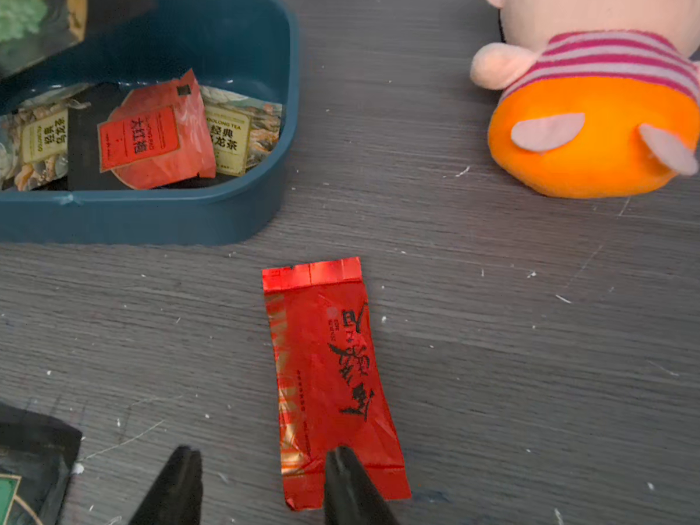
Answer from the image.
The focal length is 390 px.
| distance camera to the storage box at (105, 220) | 181 mm |
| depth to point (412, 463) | 189 mm |
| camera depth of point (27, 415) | 174 mm |
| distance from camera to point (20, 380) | 180 mm |
